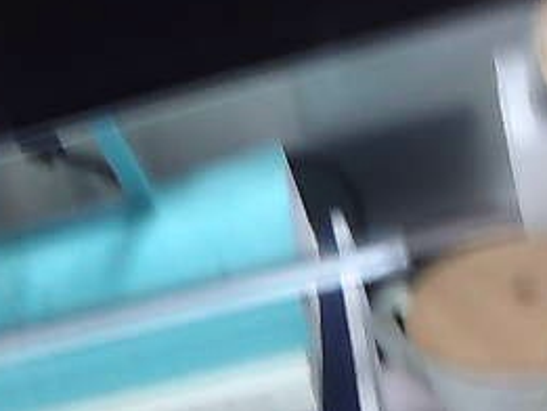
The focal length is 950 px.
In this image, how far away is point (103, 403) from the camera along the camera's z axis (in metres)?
0.427

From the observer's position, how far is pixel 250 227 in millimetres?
494

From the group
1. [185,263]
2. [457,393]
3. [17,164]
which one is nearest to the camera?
[457,393]

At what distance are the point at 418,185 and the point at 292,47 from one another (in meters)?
0.243

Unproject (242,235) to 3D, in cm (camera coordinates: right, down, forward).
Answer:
(-1.6, 1.6, 48.8)

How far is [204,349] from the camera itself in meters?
0.424

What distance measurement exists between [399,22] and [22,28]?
16.8 centimetres

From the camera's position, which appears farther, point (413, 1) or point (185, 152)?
point (185, 152)

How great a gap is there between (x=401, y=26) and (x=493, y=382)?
0.158m

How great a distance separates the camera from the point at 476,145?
63.6 cm

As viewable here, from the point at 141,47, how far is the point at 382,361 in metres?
0.214

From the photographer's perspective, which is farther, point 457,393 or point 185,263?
point 185,263

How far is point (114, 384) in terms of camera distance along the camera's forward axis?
1.399 ft

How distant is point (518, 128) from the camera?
46.4cm

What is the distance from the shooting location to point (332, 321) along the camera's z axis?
480 mm

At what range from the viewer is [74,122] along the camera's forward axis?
44.3 cm

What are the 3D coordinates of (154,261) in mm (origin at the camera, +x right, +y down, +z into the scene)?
(-61, 29, 487)

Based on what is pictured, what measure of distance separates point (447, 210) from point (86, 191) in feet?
0.802

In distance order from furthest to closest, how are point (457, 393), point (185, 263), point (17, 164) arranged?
point (17, 164) → point (185, 263) → point (457, 393)

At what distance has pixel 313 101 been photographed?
2.049 ft

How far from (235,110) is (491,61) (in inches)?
6.53

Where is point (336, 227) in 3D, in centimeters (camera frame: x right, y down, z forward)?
(3.9, 1.4, 59.6)

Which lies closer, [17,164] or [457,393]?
[457,393]
